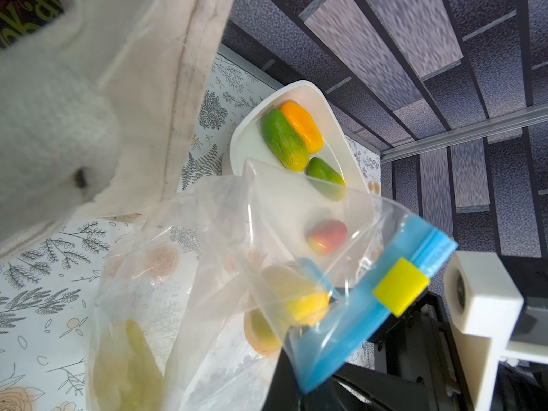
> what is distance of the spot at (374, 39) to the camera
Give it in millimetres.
410 millimetres
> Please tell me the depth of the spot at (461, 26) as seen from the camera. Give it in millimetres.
369 millimetres
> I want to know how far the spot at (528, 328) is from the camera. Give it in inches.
3.7 inches
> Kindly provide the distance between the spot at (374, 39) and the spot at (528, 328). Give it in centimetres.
46.8 centimetres
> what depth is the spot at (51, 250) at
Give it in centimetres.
26.5 centimetres
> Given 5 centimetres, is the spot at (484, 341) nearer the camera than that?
No
